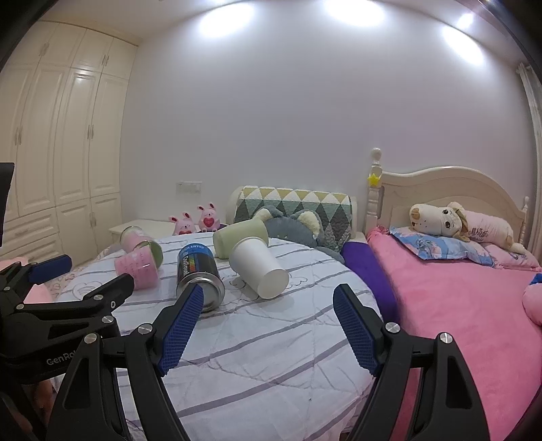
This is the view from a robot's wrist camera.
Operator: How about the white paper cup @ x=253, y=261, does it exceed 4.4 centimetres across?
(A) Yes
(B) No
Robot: (A) Yes
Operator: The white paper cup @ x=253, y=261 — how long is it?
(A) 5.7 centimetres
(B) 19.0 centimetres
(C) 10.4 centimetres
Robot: (C) 10.4 centimetres
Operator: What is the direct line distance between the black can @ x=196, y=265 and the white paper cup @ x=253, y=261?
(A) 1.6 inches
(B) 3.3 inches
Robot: (B) 3.3 inches
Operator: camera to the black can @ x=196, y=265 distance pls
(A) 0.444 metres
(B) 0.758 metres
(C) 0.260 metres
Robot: (C) 0.260 metres
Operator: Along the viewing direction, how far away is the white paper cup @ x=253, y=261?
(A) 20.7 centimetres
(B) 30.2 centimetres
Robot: (B) 30.2 centimetres
